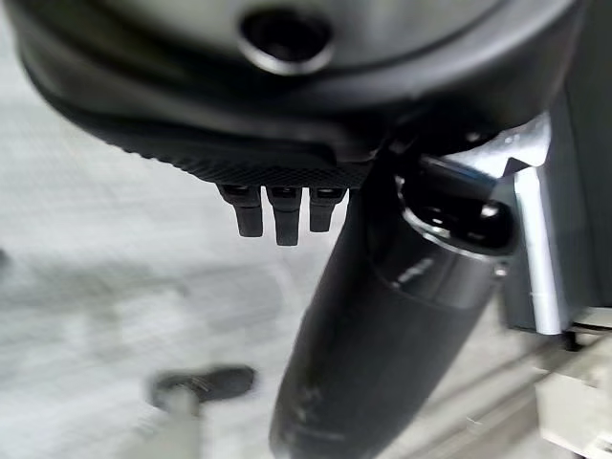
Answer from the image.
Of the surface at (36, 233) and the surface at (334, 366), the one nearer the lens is the surface at (334, 366).
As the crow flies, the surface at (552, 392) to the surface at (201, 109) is 51.8in.
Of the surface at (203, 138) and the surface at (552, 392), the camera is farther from the surface at (552, 392).
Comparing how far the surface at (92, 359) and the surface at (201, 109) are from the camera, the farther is the surface at (92, 359).
